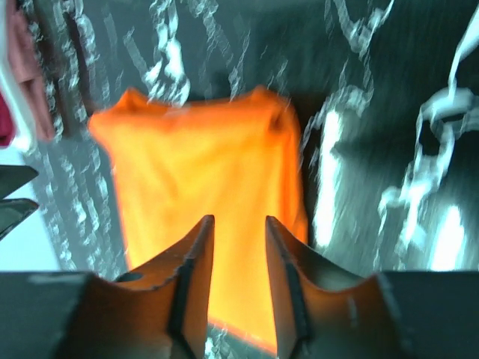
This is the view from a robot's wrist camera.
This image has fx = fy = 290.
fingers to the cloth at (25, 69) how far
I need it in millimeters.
421

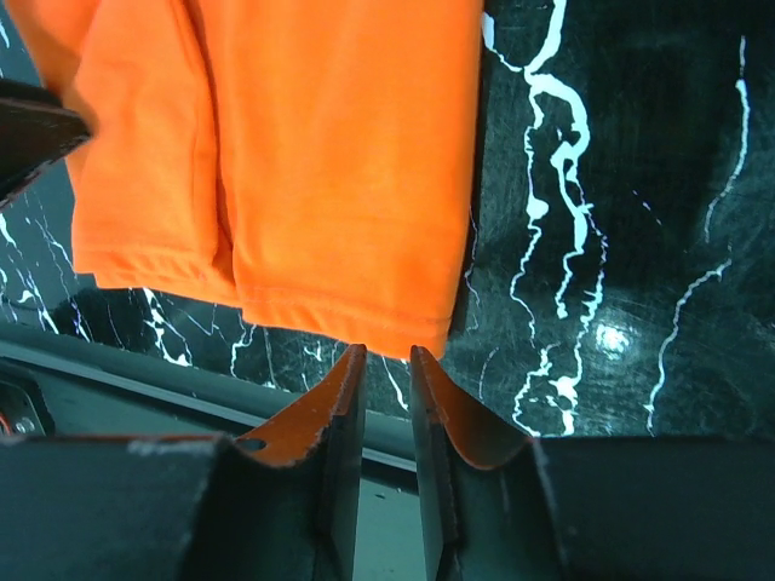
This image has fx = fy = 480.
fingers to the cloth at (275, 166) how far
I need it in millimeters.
94

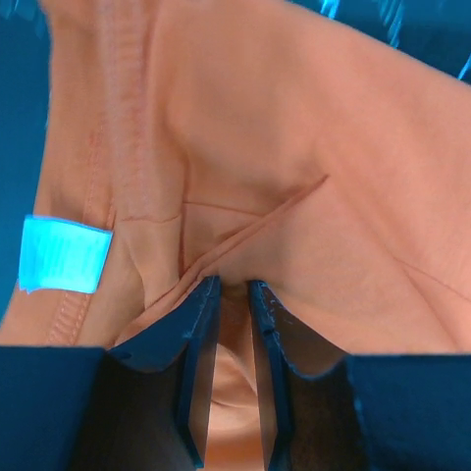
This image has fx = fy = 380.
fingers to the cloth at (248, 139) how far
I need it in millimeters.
57

